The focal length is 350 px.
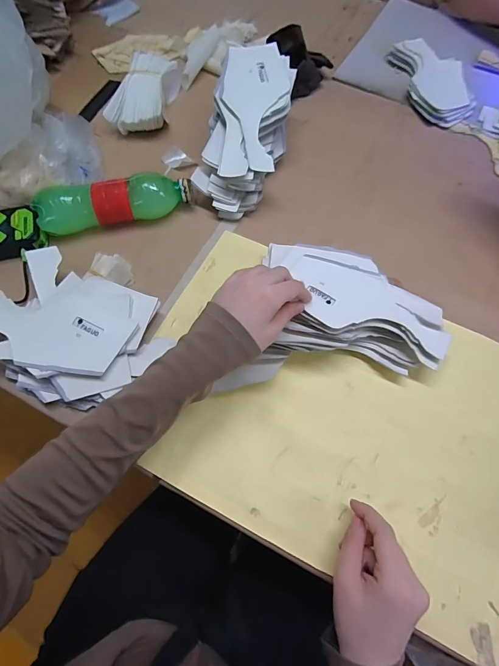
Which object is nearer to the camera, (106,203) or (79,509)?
(79,509)

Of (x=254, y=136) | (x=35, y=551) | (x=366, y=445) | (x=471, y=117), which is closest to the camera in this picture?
(x=35, y=551)

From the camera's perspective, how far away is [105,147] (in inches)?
20.95

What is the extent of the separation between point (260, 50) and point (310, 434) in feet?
1.65

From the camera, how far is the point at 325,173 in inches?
20.82

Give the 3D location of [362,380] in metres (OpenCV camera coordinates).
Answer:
(0.131, 0.055, 0.403)

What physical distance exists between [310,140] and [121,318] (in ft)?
1.33

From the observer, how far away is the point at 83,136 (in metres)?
0.51

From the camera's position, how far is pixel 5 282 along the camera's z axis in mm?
450

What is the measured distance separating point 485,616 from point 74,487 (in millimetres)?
385

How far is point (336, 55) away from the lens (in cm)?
63.5

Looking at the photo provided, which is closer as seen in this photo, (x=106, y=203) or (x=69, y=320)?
(x=69, y=320)

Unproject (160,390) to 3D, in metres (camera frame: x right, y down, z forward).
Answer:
(-0.075, 0.048, 0.295)

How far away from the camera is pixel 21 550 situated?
26.9 cm

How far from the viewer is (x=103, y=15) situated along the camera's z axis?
2.221ft

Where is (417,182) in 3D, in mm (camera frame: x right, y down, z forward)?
(248, -223, 518)

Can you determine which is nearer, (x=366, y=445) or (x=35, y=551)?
(x=35, y=551)

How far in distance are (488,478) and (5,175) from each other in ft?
2.25

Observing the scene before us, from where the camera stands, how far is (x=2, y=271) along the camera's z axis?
45.5 cm

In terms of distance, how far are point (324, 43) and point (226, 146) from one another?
404mm

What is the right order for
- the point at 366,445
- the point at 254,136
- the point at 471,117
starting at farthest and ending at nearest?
1. the point at 471,117
2. the point at 254,136
3. the point at 366,445

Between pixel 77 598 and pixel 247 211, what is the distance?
0.57 m

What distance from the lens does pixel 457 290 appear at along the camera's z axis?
18.13 inches
